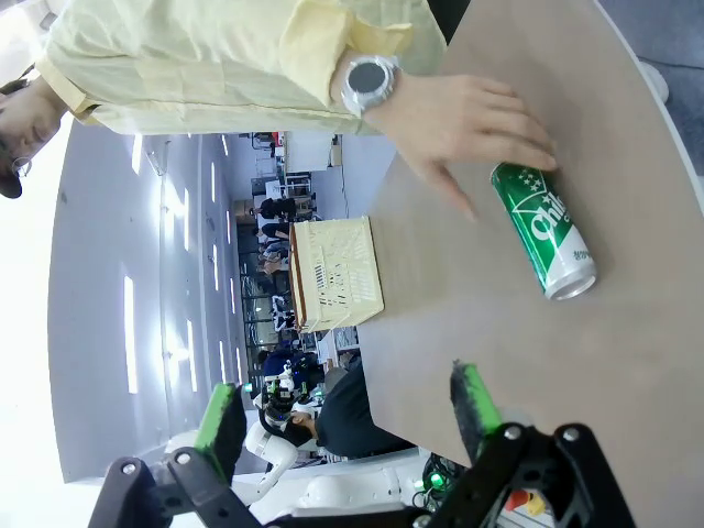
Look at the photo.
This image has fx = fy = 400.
Input: Determine whether pixel (295, 196) is positioned farther from the camera than pixel (499, 265). Write 1 for yes and 0 for no.
Output: 1
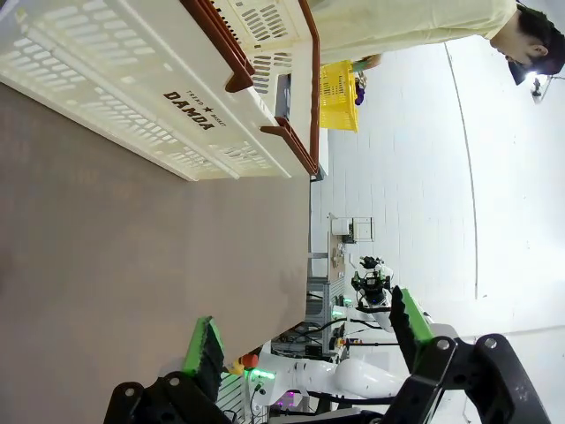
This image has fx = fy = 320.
Input: Determine whether pixel (330, 84) is positioned farther from the camera than pixel (502, 198). Write 1 for yes and 0 for no.
Output: 0
